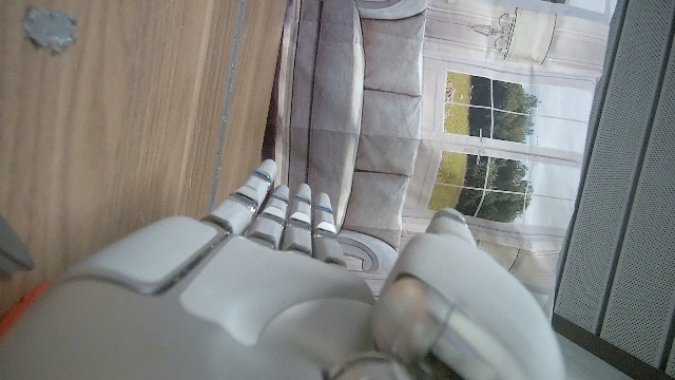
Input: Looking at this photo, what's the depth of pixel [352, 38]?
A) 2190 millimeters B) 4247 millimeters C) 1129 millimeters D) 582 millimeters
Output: D
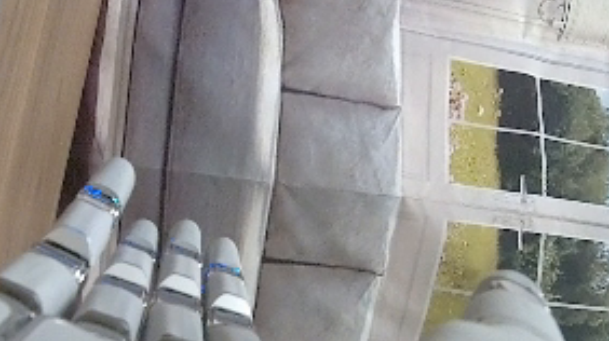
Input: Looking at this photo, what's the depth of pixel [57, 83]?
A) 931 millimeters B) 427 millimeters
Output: B
